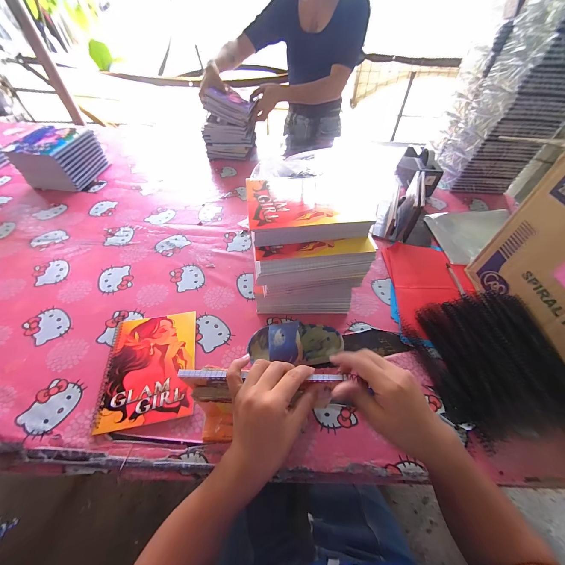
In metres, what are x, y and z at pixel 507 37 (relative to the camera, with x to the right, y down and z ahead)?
(0.613, -0.668, 0.666)

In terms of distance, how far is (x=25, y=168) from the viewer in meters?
0.727

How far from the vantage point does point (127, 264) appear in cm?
60.1

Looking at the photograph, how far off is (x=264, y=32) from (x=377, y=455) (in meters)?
1.490

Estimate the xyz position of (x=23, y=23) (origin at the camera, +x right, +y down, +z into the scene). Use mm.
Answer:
(-1146, -1144, 1081)

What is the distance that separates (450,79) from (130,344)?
78.95 inches

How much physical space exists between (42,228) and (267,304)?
689 mm

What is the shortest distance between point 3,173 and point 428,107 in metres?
2.083

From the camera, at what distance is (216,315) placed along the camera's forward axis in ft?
1.696

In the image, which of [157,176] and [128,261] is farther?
[157,176]

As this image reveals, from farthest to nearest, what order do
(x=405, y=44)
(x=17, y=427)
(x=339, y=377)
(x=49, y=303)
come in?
(x=405, y=44)
(x=49, y=303)
(x=17, y=427)
(x=339, y=377)

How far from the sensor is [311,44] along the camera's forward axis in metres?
1.068

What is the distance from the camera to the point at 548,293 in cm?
42.3

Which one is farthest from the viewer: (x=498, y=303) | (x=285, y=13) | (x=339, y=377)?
(x=285, y=13)

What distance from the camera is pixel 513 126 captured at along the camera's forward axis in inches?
27.63

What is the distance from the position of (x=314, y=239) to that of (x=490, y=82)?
32.52 inches

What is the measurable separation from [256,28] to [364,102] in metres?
0.795

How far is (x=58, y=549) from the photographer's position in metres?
0.990

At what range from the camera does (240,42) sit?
1.005 metres

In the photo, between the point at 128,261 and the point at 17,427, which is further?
the point at 128,261

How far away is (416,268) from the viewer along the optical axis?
0.602 m

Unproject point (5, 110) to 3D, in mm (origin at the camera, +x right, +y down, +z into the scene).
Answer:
(-1622, -1006, 1433)

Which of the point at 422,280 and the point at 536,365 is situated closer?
the point at 536,365
